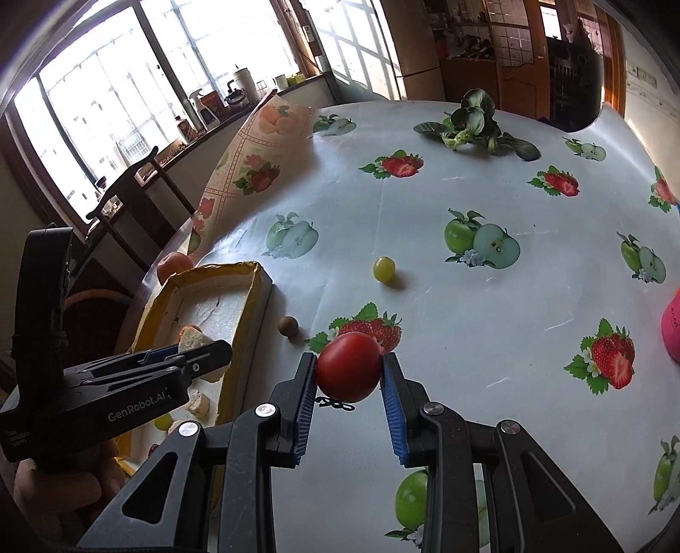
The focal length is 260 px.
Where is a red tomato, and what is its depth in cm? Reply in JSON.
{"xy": [349, 367], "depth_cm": 10.2}
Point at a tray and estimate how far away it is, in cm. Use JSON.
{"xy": [255, 297], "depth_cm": 28.3}
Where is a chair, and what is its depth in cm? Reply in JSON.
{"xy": [136, 187], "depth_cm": 82.1}
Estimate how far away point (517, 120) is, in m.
0.338
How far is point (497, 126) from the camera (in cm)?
31.8
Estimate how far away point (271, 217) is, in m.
0.391
